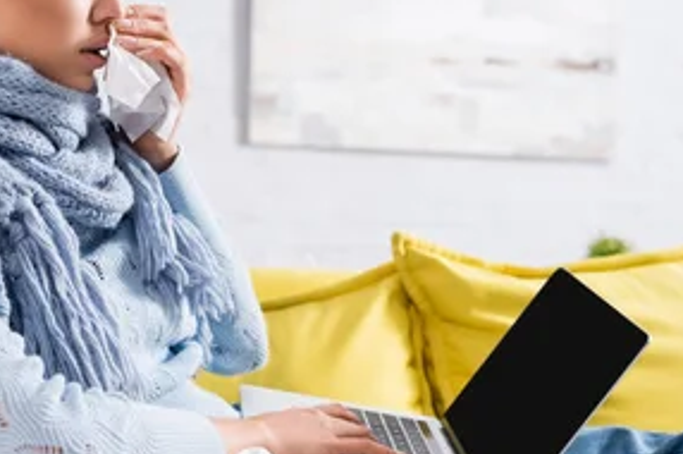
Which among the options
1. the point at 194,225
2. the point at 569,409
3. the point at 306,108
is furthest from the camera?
the point at 306,108

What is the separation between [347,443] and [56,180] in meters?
0.40

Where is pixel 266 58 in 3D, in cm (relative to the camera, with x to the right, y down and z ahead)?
(-18, -41, 389)

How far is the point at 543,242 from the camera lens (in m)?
4.15

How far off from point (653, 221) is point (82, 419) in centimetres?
310

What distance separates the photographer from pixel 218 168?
387cm

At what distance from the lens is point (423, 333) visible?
2273 millimetres

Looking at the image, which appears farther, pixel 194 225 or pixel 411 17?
pixel 411 17

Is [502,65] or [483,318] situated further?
[502,65]

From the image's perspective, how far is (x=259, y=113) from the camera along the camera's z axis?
389 centimetres

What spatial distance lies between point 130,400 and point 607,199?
9.56ft

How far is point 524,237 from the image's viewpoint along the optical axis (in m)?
4.13

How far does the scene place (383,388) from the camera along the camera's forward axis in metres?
2.15

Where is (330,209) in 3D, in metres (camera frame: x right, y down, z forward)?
(-0.03, -0.04, 3.97)

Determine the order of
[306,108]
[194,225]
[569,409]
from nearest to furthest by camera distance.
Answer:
[569,409] → [194,225] → [306,108]

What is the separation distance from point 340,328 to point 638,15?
233cm

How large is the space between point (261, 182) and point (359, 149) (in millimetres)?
265

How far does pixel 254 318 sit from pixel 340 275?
421 mm

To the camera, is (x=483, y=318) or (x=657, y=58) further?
(x=657, y=58)

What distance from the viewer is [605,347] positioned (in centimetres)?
156

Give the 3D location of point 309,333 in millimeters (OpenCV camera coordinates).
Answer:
(-44, 144, 2162)

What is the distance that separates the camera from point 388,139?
3999 millimetres

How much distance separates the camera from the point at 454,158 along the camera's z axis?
4087mm
